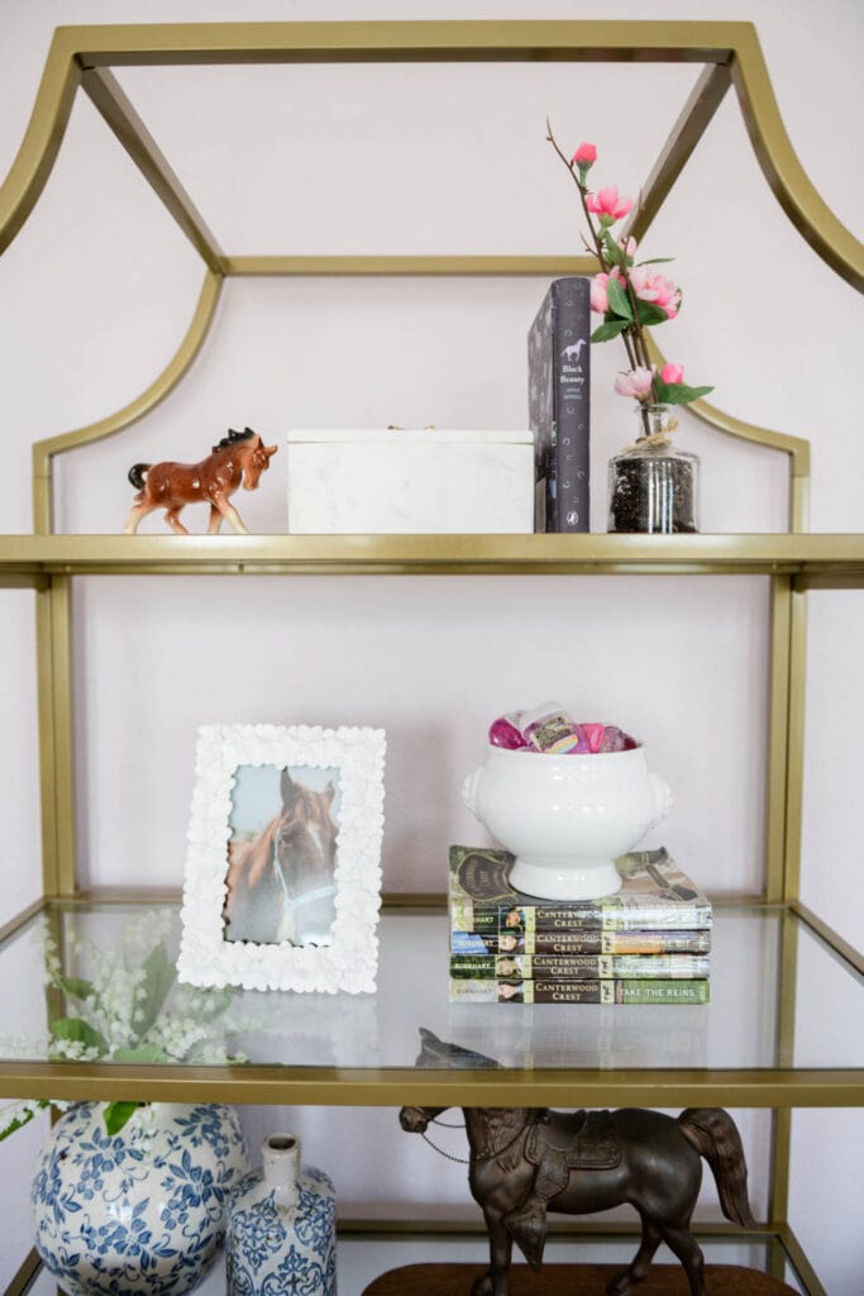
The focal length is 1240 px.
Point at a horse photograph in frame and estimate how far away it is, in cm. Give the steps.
Position in the image: (283, 859)
Opposite edges: (273, 989), (294, 727)
Apparent size = sqrt((294 - 273)^2 + (989 - 727)^2) = 263 px
True size ≈ 22.7 cm
Depth = focal length * true size / apparent size = 1240 * 22.7 / 263 = 107.0 cm
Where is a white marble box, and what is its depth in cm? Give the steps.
Position in the image: (410, 480)
Opposite edges: (287, 482), (531, 480)
Apparent size = sqrt((531 - 287)^2 + (482 - 480)^2) = 244 px
True size ≈ 19.3 cm
Depth = focal length * true size / apparent size = 1240 * 19.3 / 244 = 98.1 cm
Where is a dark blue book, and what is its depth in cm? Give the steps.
Position in the image: (559, 405)
Opposite edges: (559, 529), (562, 280)
Apparent size = sqrt((562 - 559)^2 + (529 - 280)^2) = 249 px
True size ≈ 19.4 cm
Depth = focal length * true size / apparent size = 1240 * 19.4 / 249 = 96.6 cm
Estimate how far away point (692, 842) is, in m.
1.290
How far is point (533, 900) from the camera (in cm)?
104.0
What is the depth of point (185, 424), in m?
1.271
